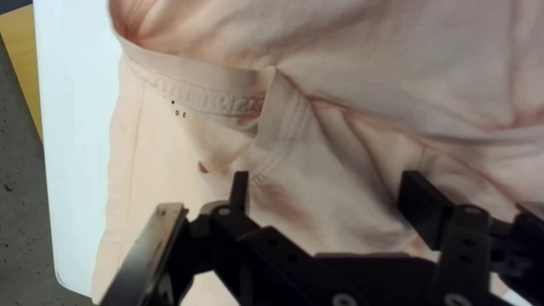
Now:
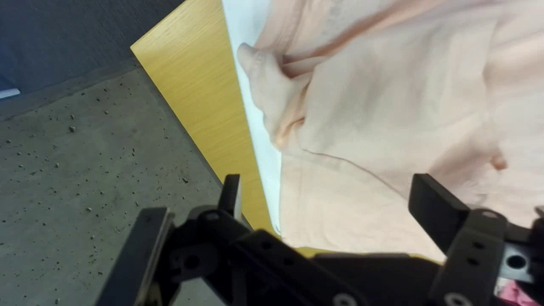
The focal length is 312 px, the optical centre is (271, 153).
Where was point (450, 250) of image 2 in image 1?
on the gripper
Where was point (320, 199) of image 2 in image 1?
[112, 249]
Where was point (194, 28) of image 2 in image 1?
hidden
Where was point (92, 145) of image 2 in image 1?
out of view
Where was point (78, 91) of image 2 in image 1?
out of view
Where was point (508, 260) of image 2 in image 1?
on the gripper
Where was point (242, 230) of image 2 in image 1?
on the gripper
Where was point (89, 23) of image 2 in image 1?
out of view
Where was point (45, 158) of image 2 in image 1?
out of view
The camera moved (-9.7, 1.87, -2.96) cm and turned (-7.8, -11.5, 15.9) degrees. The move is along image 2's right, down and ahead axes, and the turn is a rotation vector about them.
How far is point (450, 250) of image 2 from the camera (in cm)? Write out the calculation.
In image 1: it moves with the camera, so can't triangulate
Depth by eye ≈ 9.0 cm
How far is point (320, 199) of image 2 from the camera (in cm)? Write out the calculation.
In image 1: (112, 249)
Lens distortion: small
With the camera's turn undone = (112, 249) rotated by (7.8, 11.5, -15.9) degrees = (211, 227)
Parallax in x = 211 - 320 = -109 px
Pixels from centre = 211 - 271 = -60 px
Depth = (focal length · move right - pixels from centre · move ahead) / parallax = (312 · (-9.7) - (-60) · (-2.96)) / (-109) = (-3026.4 - 177.6) / (-109) = -3204 / (-109) = 29.4 cm
